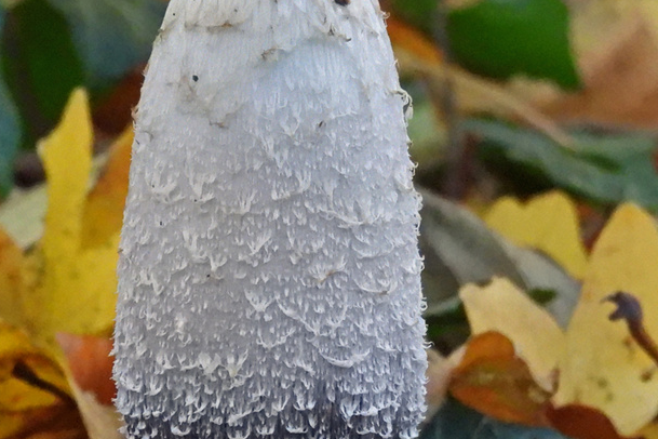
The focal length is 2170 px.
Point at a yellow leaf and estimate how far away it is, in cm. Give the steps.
Location: (75, 234)
Edges: (72, 93), (77, 331)
Size in the image = sqrt((77 - 72)^2 + (331 - 93)^2) = 238 px
True size: about 5.5 cm
Depth = focal length * true size / size in the image = 2170 * 5.5 / 238 = 50.1 cm
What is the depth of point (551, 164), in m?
0.676
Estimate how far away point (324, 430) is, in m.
0.352
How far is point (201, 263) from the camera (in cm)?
34.7
